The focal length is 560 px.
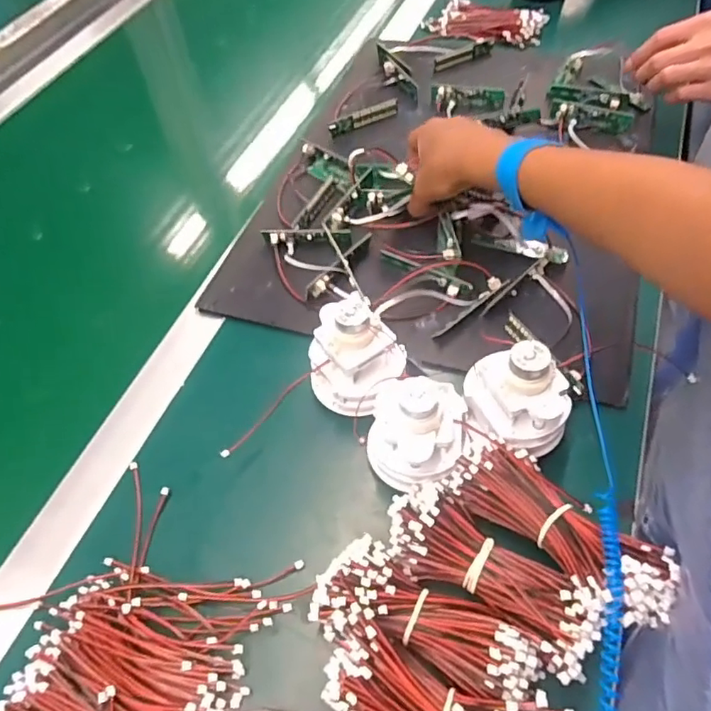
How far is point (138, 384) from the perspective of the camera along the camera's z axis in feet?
1.509

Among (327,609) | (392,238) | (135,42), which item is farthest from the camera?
(135,42)

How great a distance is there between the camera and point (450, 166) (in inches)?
16.86

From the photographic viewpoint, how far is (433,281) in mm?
488

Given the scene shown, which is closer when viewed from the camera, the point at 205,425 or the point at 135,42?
the point at 205,425

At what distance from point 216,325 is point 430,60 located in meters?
0.443

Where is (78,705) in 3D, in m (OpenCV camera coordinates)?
(-0.158, 0.200, 0.322)

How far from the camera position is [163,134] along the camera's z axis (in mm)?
1182

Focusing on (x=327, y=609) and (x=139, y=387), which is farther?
(x=139, y=387)

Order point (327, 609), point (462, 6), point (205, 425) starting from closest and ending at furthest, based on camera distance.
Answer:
point (327, 609) → point (205, 425) → point (462, 6)

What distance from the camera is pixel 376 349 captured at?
1.273 ft

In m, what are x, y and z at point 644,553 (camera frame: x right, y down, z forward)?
(0.158, 0.108, 0.309)

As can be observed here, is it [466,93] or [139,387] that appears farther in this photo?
[466,93]

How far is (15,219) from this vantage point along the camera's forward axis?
58.1 cm

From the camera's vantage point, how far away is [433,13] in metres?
0.782

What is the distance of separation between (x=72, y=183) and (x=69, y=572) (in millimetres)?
433

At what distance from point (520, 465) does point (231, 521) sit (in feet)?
0.662

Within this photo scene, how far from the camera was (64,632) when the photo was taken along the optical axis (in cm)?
34.8

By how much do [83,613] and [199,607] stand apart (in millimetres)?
73

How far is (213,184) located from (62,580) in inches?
43.00

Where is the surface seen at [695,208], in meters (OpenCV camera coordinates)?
(0.167, -0.072, 0.278)

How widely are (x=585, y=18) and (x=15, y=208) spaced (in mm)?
855

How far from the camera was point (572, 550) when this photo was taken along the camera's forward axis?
1.046ft
